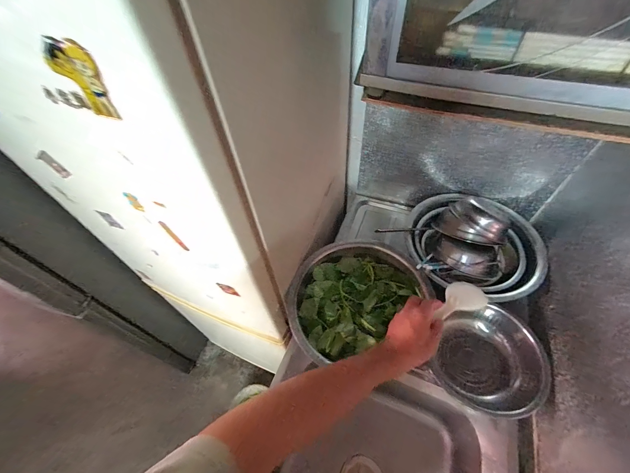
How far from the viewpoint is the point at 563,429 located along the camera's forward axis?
482 mm

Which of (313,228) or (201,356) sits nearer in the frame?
(313,228)

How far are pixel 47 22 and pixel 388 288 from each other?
0.94 meters

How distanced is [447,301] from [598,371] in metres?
0.24

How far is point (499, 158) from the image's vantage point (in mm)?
723

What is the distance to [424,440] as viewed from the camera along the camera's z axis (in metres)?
0.70

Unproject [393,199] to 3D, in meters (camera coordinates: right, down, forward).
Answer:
(0.275, -0.129, 0.952)

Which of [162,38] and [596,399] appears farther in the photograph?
[596,399]

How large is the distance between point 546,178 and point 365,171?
47.8 cm

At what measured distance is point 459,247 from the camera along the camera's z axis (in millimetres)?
738

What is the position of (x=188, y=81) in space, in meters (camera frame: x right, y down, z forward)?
(-0.114, -0.139, 0.244)

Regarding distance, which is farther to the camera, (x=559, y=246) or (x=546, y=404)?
(x=559, y=246)

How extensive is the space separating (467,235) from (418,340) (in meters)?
0.39

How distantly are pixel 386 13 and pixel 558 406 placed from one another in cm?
70.4

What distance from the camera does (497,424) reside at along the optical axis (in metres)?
0.56

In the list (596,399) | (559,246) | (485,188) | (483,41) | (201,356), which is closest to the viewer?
(483,41)

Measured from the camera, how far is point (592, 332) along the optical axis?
0.48 m

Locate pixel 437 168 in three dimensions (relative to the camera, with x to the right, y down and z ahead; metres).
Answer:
(0.358, -0.200, 0.799)

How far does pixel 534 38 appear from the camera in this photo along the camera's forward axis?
285 millimetres

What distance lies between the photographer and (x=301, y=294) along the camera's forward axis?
0.68m

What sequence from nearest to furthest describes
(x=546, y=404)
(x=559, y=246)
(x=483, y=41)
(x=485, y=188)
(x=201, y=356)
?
(x=483, y=41) < (x=546, y=404) < (x=559, y=246) < (x=485, y=188) < (x=201, y=356)

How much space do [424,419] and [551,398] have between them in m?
0.30

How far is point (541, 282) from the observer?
0.65 meters
